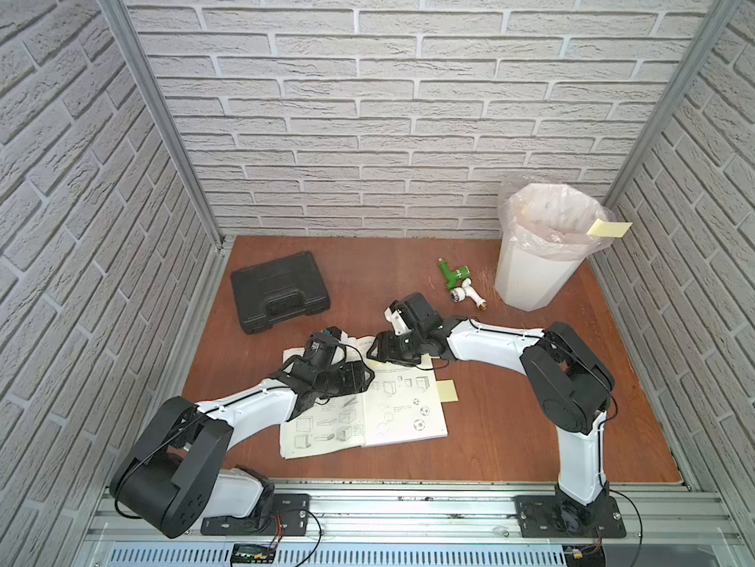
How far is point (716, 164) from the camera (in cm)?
78.7
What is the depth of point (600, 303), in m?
1.10
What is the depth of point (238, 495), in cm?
59.3
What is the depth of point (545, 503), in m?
0.76
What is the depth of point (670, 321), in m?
0.91
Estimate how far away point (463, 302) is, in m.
1.08
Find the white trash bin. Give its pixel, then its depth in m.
(540, 247), 0.845 m
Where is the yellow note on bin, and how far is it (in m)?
(601, 229), 0.883 m
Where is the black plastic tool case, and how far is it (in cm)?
(266, 293), 102.3 cm
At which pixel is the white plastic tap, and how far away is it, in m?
(458, 294), 1.052 m
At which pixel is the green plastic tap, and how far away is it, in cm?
(453, 278), 111.3 cm
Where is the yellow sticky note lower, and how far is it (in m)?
(446, 389), 0.909 m
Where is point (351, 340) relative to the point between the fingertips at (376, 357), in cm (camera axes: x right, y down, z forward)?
-6.4, -3.6, 4.1
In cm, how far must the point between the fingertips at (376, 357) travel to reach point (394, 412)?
13.3
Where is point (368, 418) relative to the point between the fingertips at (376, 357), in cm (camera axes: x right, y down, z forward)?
-1.8, 11.9, -7.2
